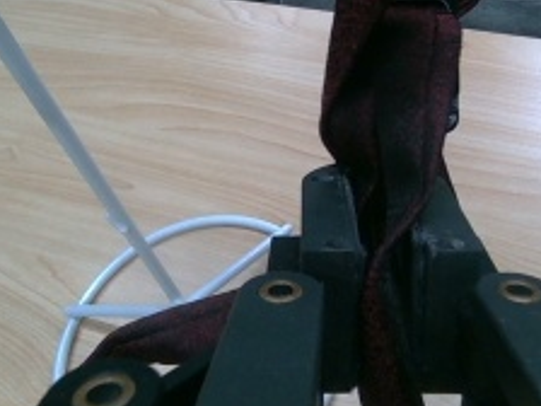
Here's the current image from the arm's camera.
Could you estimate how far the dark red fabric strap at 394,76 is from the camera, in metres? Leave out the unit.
0.09

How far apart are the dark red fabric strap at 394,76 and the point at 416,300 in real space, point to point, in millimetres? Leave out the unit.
38

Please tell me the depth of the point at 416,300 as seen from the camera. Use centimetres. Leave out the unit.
8

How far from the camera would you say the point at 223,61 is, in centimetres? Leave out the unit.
38

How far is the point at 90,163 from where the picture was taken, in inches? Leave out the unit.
7

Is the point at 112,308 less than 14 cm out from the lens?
No.

